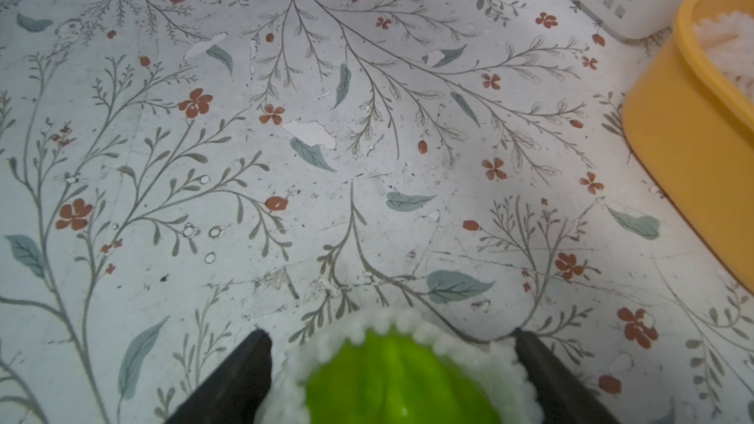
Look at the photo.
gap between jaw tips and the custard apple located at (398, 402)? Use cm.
1.9 centimeters
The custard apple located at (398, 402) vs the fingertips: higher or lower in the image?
lower
